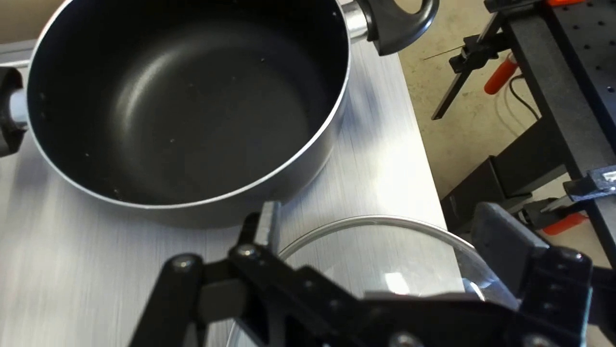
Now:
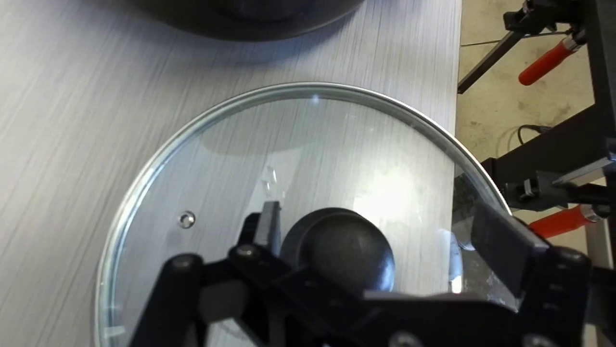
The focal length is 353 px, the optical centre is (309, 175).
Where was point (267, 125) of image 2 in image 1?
hidden
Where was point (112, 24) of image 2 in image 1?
[156, 234]
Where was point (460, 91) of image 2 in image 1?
[438, 117]
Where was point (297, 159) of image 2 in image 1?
hidden
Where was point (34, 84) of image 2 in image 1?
[122, 308]
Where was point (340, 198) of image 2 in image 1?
hidden
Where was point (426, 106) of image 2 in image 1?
[414, 204]
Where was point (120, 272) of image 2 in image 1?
out of view
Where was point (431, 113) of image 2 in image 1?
[420, 208]
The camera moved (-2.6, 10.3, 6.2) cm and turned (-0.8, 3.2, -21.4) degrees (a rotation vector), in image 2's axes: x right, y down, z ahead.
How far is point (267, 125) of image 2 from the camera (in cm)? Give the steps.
Same point in image 1: hidden, so can't triangulate
Depth by eye ≈ 24.5 cm
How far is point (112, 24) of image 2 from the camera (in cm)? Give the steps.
Same point in image 1: (156, 234)
Lens distortion: small
Without the rotation = (156, 234) rotated by (0.8, -3.2, 21.4) degrees = (122, 165)
Disparity in y = 165 − 24 = 141 px
Pixels from centre = 165 − 175 = -10 px
Depth = (focal length × move down − pixels from centre × move ahead) / disparity = (353 × 10.3 − (-10) × 6.2) / 141 = (3635.9 − (-62)) / 141 = 3697.9 / 141 = 26.2 cm
